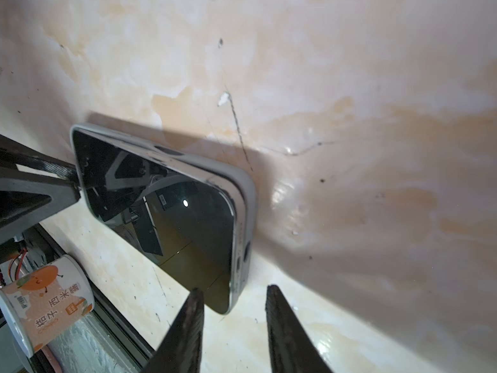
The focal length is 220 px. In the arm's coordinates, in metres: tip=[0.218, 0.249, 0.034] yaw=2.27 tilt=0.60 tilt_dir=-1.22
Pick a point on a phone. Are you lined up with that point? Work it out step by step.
Phone: pixel (177, 202)
Where the gripper would land if lowered vertically: (242, 283)
Offset right in the image: about -0.035 m
Offset up in the image: about 0.033 m
Image right, in the arm's axes = (cos(yaw), sin(yaw)) = (cos(2.27), sin(2.27)) = (-0.644, 0.765)
Image up, in the arm's axes = (-sin(yaw), cos(yaw)) = (-0.765, -0.644)
Move = offset right * image right + offset up * image up = -0.035 * (-0.644, 0.765) + 0.033 * (-0.765, -0.644) = (-0.003, -0.048) m
Goal = tip + move = (0.218, 0.249) + (-0.003, -0.048) = (0.215, 0.201) m
Distance to move = sqrt((-0.003)^2 + (-0.048)^2) = 0.048 m
Lined up (within 0.02 m)? 0.048 >= 0.02, so no
